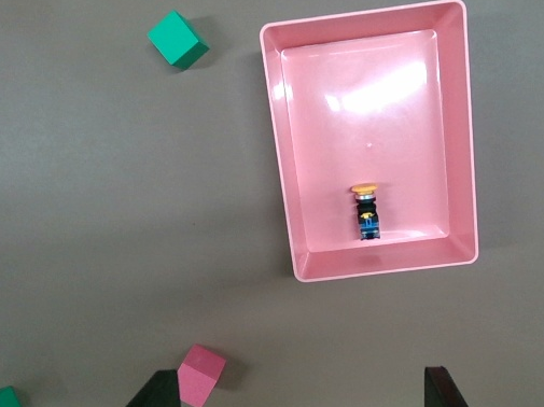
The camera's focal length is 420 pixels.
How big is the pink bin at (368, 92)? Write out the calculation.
Real size ≈ 32.3 cm
Edges: (361, 12), (395, 270)
Size in the image = √((395 − 361)² + (270 − 12)²) = 260 px
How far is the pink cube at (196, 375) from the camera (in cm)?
64.1
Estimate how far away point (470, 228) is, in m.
0.544
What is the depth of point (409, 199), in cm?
62.3
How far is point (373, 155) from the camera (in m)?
0.609
